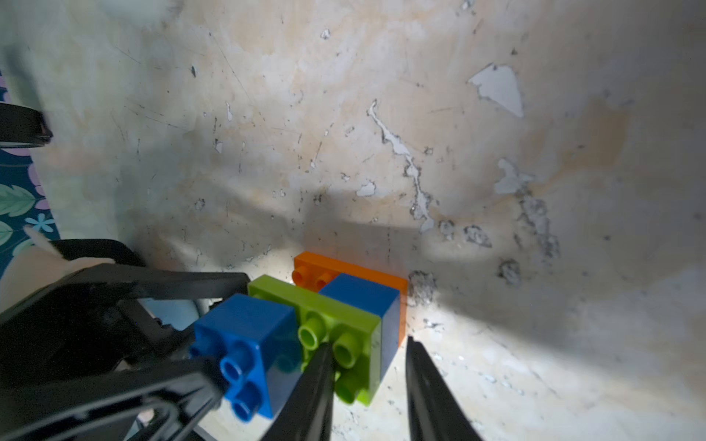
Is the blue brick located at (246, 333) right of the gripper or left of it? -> left
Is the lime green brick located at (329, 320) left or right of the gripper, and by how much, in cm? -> left 1.3
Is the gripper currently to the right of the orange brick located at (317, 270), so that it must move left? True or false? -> true
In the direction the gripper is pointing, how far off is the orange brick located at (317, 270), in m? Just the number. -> 0.040
